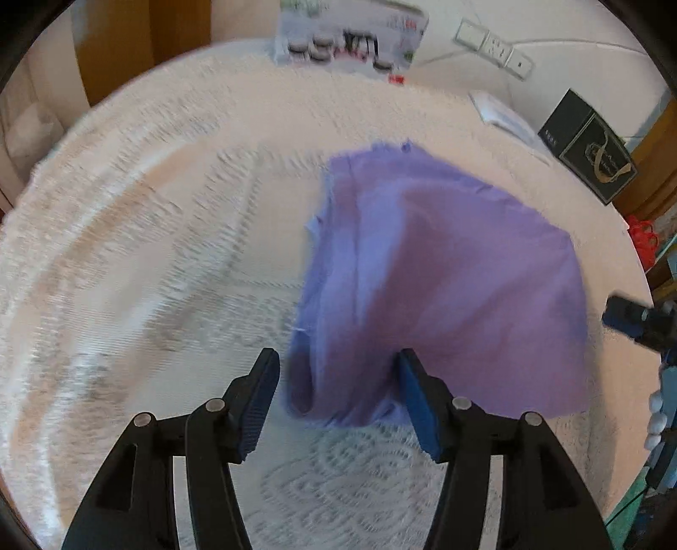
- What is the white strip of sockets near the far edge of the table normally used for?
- Supplying power to electrical devices.
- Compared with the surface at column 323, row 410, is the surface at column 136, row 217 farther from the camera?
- Yes
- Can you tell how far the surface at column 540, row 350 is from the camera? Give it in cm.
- Around 14 centimeters
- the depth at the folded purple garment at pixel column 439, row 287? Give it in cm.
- Around 14 centimeters
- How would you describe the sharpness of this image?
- The image is somewhat soft and blurry overall.
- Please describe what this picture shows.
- A folded purple cloth lies on a table with a pale lace-patterned covering, with black gripper fingers in the foreground and boxes and a white power strip near the far edge.
